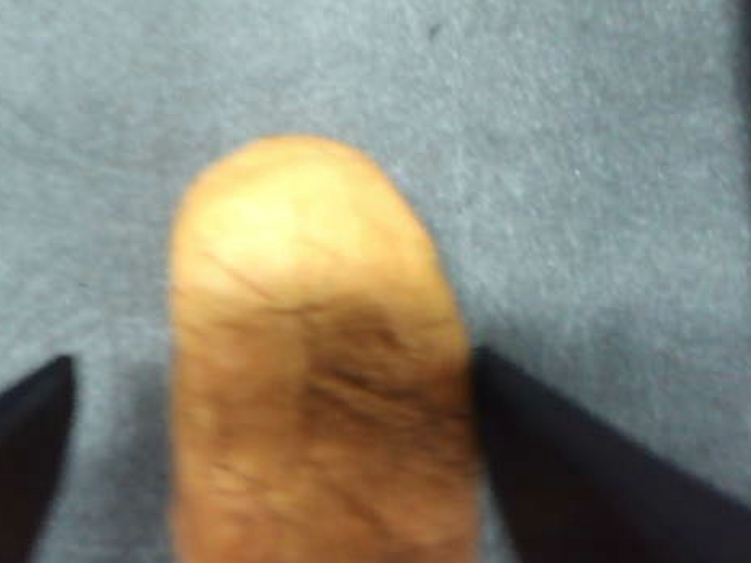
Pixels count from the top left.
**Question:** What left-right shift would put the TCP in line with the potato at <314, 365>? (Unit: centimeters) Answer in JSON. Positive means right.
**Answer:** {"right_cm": 0.6}

